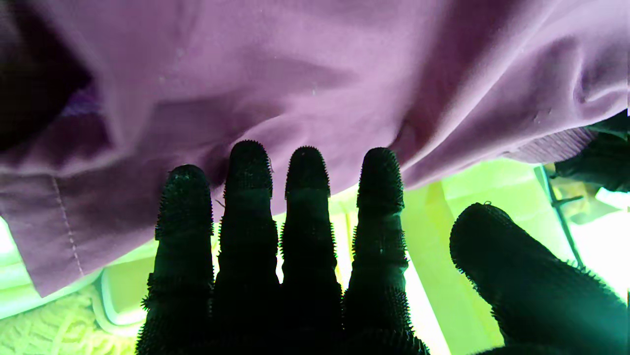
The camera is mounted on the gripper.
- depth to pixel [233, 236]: 9 centimetres
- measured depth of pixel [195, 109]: 10 centimetres
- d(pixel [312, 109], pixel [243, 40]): 5 centimetres
